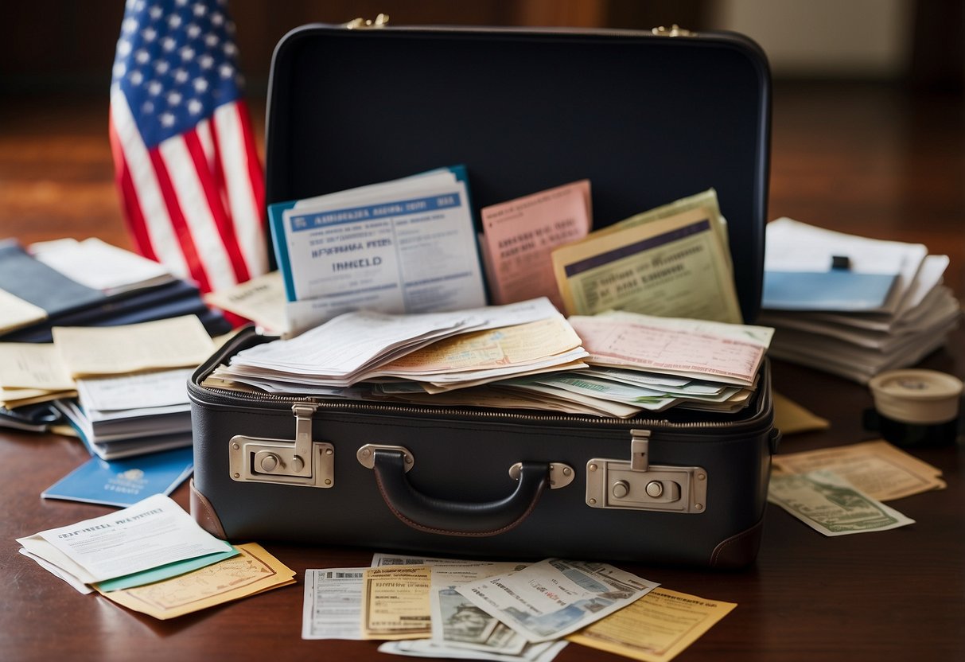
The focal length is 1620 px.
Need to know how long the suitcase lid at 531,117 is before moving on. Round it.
About 45 centimeters

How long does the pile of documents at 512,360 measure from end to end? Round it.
About 40 centimeters

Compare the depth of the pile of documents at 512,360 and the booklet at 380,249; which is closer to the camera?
The pile of documents

